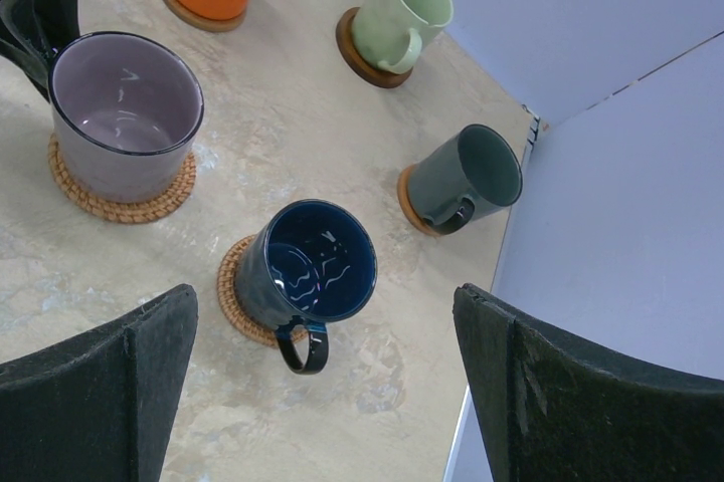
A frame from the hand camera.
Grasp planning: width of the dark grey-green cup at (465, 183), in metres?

0.116 metres.

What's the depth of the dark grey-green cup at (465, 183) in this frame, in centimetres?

40.8 centimetres.

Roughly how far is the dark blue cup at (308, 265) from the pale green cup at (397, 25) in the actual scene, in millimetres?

276 millimetres.

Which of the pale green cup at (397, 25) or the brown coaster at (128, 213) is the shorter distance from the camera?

The brown coaster.

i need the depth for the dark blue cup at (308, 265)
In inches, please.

15.0 inches.

